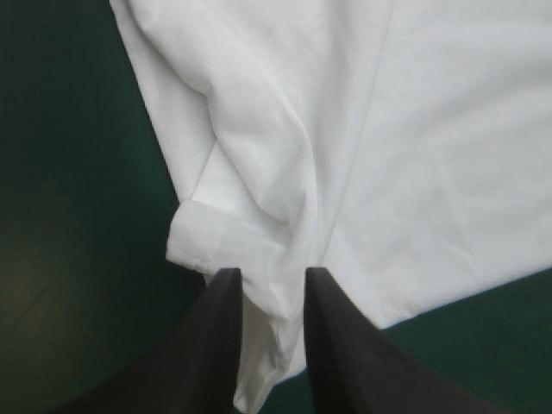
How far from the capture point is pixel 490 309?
10.24 inches

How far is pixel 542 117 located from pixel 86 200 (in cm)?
27.1

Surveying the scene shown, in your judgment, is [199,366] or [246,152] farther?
[246,152]

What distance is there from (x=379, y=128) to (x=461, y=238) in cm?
8.2

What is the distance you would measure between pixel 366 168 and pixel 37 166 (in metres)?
0.179

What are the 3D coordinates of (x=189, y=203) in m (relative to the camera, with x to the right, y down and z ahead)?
(-0.044, 0.010, 0.227)

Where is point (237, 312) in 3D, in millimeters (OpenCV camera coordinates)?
(-8, 31, 104)

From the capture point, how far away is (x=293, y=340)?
0.196 m

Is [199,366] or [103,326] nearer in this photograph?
[199,366]

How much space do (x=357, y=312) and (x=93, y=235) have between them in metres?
0.178

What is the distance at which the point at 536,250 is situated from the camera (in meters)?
0.263

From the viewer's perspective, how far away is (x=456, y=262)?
0.256 m

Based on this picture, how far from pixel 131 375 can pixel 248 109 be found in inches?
7.24

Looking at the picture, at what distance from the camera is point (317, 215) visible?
238 mm

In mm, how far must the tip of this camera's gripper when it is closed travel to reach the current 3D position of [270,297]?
76

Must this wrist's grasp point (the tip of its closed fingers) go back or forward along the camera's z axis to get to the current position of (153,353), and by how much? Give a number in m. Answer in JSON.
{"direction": "back", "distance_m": 0.044}

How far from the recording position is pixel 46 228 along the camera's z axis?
22.5 cm

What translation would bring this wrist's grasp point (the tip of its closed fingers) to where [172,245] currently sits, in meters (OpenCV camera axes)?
(-0.047, -0.004, 0.074)

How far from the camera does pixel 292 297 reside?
19.5 cm

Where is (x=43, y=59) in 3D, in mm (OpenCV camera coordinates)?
(-120, -66, 226)

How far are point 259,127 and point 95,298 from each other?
128mm

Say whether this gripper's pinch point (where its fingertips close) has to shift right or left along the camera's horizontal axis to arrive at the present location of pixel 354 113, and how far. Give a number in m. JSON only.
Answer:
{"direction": "right", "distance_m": 0.045}

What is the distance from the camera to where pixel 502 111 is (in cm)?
26.0

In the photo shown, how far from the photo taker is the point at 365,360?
0.073 metres

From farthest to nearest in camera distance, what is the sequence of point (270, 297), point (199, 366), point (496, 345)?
1. point (496, 345)
2. point (270, 297)
3. point (199, 366)

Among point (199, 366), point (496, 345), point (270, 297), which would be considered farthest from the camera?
point (496, 345)
